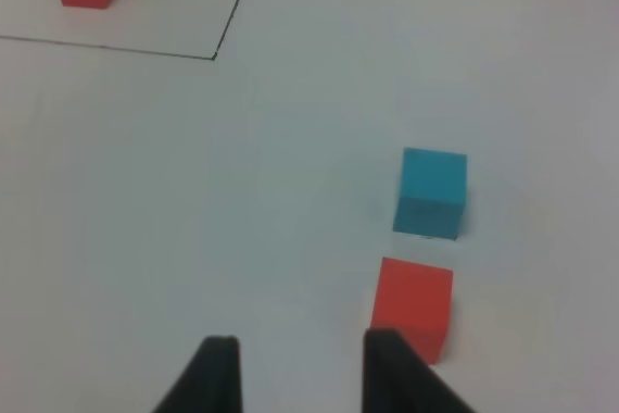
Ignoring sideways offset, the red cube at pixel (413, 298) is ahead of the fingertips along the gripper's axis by 209mm.
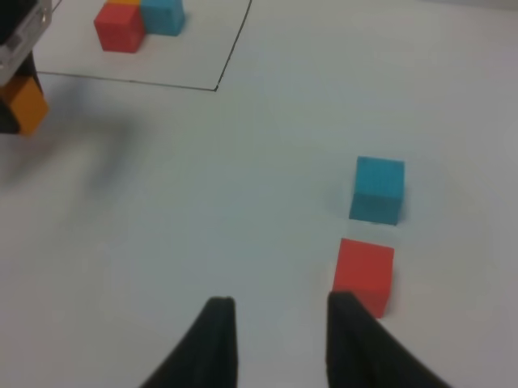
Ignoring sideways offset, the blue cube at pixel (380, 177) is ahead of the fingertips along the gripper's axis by 286mm.
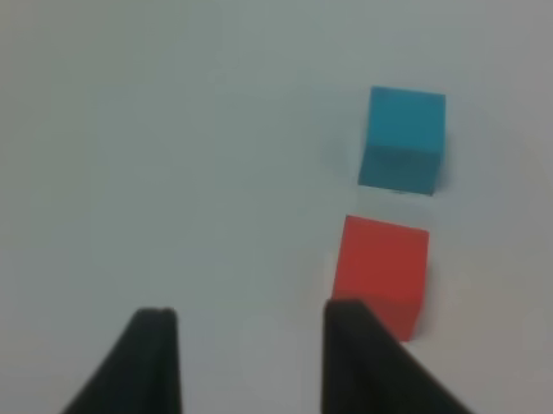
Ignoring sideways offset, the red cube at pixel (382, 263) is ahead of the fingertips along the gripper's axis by 208mm.
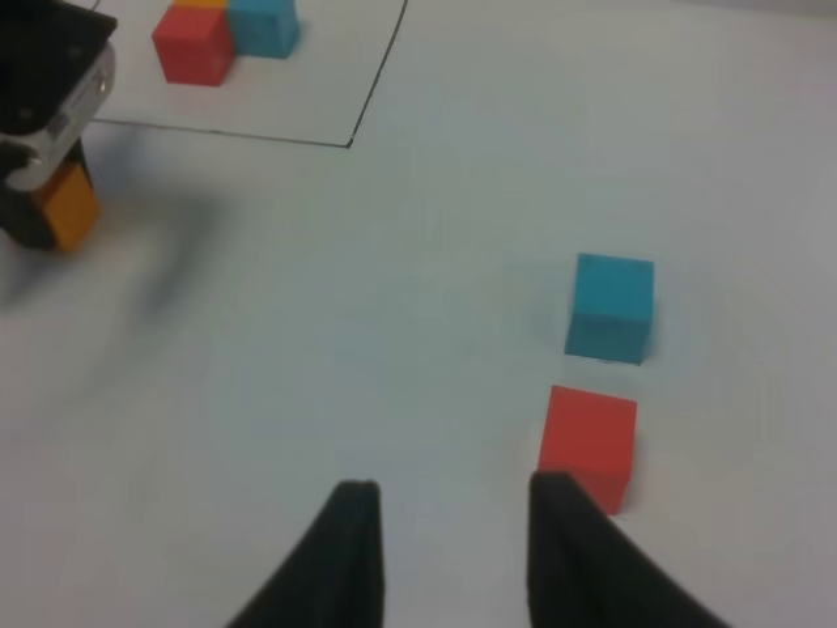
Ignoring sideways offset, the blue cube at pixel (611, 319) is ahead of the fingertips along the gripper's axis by 271mm.
